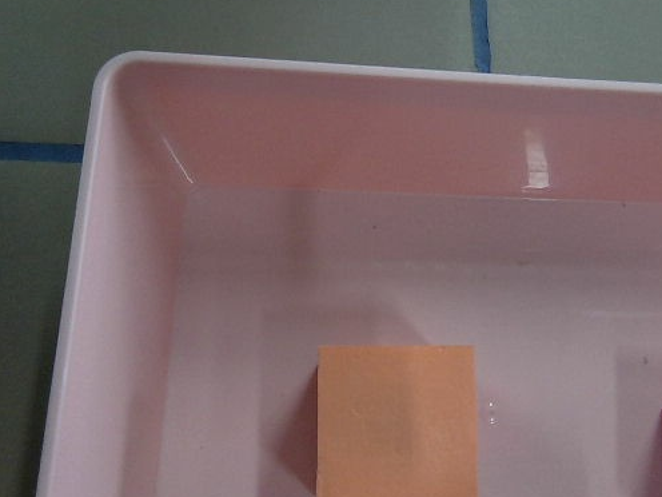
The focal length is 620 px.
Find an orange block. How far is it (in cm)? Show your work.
Position in the image: (398, 404)
Edges: (318, 433), (475, 433)
Size in the image = 475 − 318 = 157 px
Real size ≈ 6.0 cm
Distance = focal length × real size ÷ size in the image = 620 × 6.0 ÷ 157 = 23.7 cm
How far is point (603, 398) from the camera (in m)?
0.308
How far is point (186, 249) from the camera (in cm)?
30.5
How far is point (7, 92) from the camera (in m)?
0.321
